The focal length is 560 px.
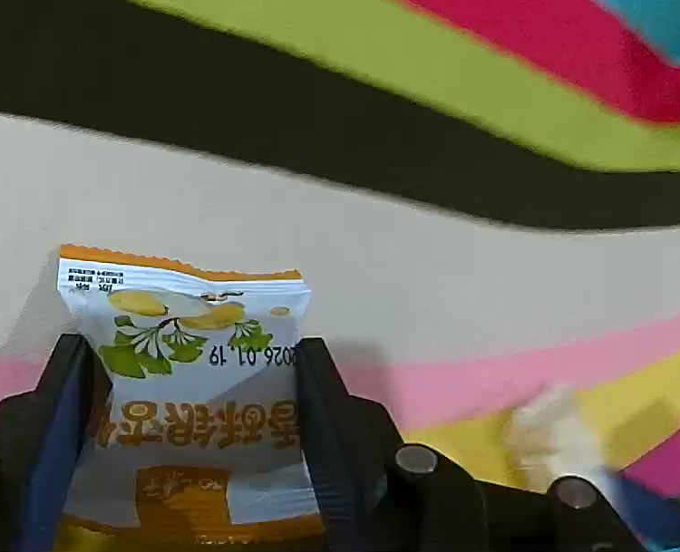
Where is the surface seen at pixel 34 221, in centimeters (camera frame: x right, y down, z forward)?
(-7.2, -1.2, 11.9)

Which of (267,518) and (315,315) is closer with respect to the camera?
(267,518)

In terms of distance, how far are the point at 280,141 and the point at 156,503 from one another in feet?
0.378

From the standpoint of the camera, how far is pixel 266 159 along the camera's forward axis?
0.170m

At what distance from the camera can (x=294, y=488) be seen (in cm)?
11.8

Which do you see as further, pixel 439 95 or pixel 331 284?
pixel 439 95

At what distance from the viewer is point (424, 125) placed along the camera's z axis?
22.5cm

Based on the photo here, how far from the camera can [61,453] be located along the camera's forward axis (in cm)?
8.4

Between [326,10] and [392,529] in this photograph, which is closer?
[392,529]

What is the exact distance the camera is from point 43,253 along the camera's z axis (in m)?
0.119

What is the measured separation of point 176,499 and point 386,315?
0.101m

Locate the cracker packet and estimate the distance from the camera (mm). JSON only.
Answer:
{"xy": [558, 432], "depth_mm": 197}

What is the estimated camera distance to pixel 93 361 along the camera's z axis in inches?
4.22

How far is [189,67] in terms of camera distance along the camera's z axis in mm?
155

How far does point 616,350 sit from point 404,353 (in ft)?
0.523

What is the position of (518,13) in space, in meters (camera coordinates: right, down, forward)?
(0.104, -0.134, 0.268)

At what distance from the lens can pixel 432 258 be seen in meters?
0.214

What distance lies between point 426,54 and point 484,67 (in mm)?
43
